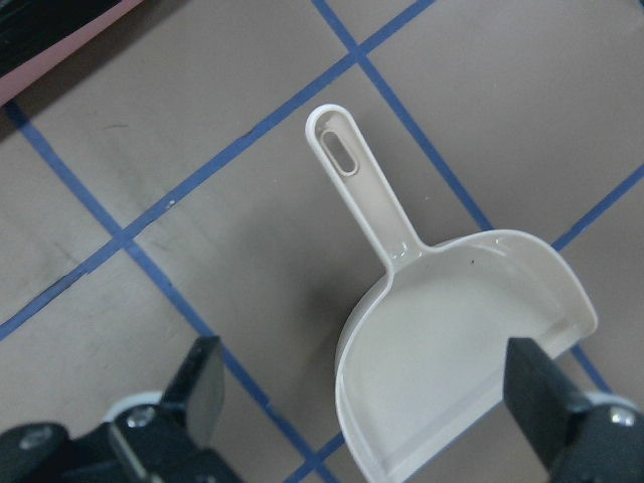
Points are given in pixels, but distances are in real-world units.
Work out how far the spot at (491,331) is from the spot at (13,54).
My estimate is 42.8 cm.
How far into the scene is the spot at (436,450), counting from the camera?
Depth: 43.0 cm.
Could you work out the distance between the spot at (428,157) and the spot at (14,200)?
approx 35.4 cm
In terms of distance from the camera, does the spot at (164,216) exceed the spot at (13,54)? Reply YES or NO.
YES
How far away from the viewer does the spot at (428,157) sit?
The spot at (428,157) sits about 42.0 cm away.
